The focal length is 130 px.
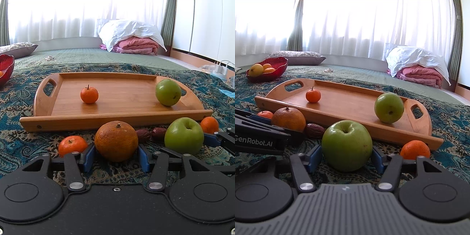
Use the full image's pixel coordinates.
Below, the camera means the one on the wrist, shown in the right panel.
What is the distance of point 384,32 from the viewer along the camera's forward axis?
1445mm

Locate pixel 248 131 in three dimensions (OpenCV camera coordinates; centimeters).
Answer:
(-7.1, 1.0, 7.2)

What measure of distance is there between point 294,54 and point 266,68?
3.103 feet

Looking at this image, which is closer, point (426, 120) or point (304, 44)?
point (426, 120)

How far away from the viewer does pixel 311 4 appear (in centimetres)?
136.9

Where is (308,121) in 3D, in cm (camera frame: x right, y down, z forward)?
(-7.6, 0.8, 22.8)

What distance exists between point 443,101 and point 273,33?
6.080ft

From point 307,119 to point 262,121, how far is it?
3.22 inches

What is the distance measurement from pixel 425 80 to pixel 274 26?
1.88 metres

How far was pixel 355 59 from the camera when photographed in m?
1.68

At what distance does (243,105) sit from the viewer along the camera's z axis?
0.791ft

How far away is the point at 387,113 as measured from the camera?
0.24m

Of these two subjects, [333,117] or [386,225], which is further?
[333,117]

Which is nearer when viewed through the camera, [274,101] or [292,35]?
[274,101]

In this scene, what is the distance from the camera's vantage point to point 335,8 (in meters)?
1.39

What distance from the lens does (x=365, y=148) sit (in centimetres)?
11.6

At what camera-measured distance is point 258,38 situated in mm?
1024

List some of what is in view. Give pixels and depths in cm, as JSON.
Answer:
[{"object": "green apple", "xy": [347, 145], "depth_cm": 11.1}]
